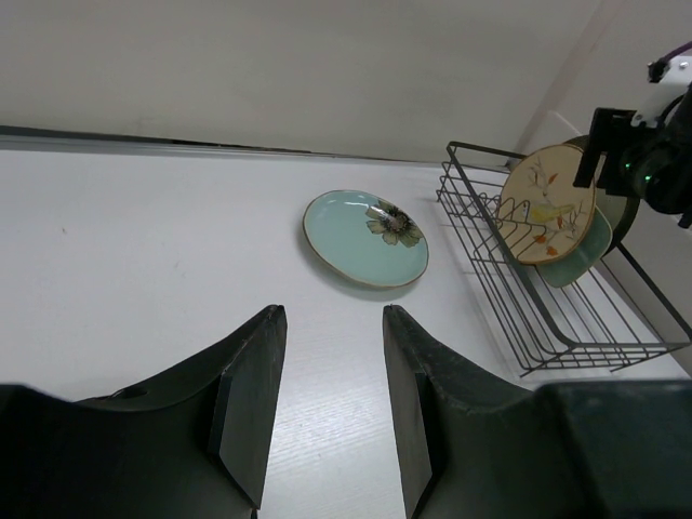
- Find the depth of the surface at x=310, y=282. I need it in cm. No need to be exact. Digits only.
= 56
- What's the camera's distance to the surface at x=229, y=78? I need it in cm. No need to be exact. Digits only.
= 63
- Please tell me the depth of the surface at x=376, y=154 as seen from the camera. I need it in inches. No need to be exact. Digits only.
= 34
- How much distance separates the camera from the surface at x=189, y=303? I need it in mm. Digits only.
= 482
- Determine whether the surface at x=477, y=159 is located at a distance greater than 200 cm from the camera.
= no
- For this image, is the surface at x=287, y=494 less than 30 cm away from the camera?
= no
